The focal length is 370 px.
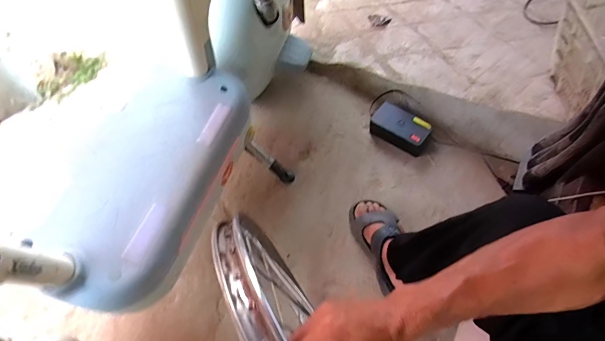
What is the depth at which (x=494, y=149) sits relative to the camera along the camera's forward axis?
975 mm

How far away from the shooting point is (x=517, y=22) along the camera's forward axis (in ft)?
3.398

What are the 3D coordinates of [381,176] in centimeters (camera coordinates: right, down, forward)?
(21.8, 1.6, 98.5)

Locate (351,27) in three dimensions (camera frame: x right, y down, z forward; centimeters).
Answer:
(16.9, -47.3, 123.8)

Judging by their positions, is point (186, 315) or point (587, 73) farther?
point (186, 315)

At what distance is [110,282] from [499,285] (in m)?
0.572

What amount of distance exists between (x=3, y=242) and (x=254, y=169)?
53.9 cm

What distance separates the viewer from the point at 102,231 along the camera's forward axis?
2.119ft

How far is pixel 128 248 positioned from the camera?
0.636m

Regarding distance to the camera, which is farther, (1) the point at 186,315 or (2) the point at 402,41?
(2) the point at 402,41

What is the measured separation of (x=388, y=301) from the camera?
35.4 centimetres

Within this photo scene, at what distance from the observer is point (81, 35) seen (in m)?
1.577

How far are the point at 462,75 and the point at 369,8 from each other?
475 mm

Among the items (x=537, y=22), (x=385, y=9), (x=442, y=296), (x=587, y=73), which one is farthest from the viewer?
(x=385, y=9)

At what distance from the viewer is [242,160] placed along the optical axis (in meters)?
1.054

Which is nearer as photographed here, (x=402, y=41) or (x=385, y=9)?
(x=402, y=41)

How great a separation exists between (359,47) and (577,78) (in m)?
0.620

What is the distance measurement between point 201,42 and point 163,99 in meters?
0.136

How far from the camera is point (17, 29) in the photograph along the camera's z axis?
1714 mm

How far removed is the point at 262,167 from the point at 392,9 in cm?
71.8

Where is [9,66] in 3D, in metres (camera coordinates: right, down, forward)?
(-1.225, -0.435, 1.732)

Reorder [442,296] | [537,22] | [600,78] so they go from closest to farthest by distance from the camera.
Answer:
[442,296], [600,78], [537,22]

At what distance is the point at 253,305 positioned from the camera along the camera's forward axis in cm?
37.0
